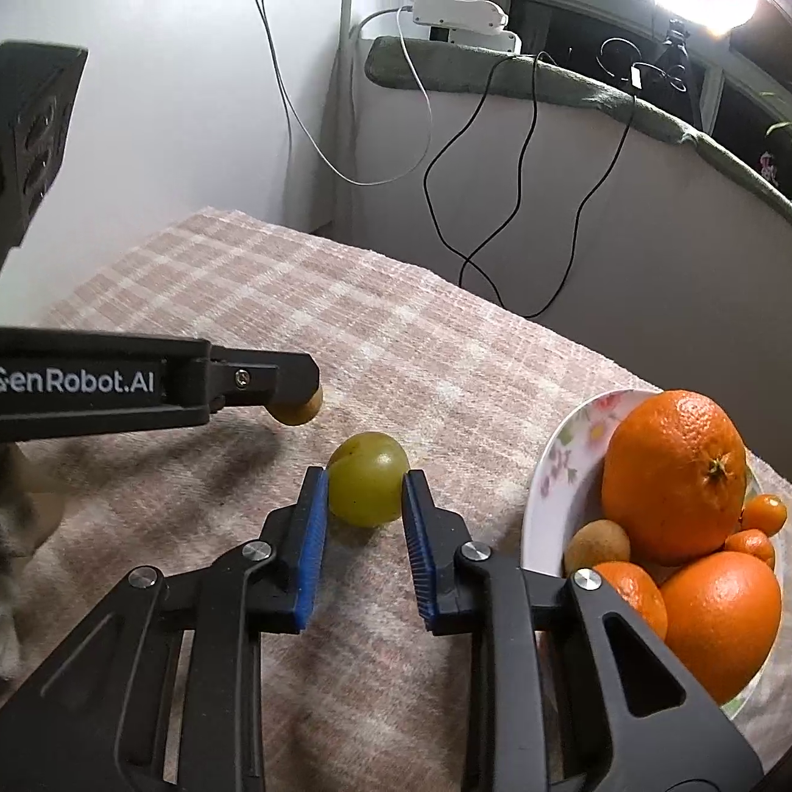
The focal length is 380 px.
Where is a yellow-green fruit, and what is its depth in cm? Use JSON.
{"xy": [366, 468], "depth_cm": 12.0}
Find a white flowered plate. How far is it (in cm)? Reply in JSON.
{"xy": [566, 482], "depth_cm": 13.2}
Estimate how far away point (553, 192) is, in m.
0.375
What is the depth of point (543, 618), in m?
0.062
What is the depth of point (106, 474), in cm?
14.6
